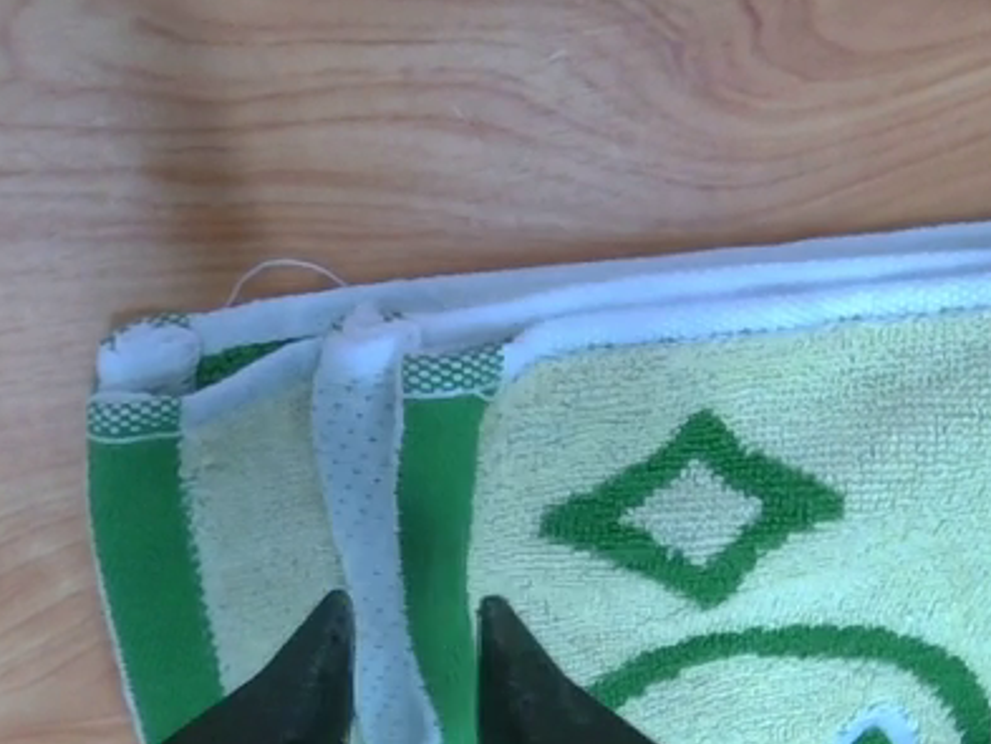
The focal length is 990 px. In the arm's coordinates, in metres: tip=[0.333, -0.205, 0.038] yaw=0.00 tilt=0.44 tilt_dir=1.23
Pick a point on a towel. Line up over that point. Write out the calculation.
Towel: pixel (848, 508)
Where the gripper would land: (403, 589)
Error right in the image ≈ 0.077 m
Error up in the image ≈ 0.009 m
Image right, in the arm's axes = (cos(yaw), sin(yaw)) = (cos(0.00), sin(0.00)) = (1.000, 0.000)
Image up, in the arm's axes = (-sin(yaw), cos(yaw)) = (0.000, 1.000)
Move = error right × image right + error up × image up = 0.077 × (1.000, 0.000) + 0.009 × (0.000, 1.000) = (0.077, 0.009) m
Goal = tip + move = (0.333, -0.205) + (0.077, 0.009) = (0.410, -0.196) m
Length of the move = √(0.077² + 0.009²) = 0.078 m
Lined up already (within 0.02 m)? 0.078 ≥ 0.02, so no
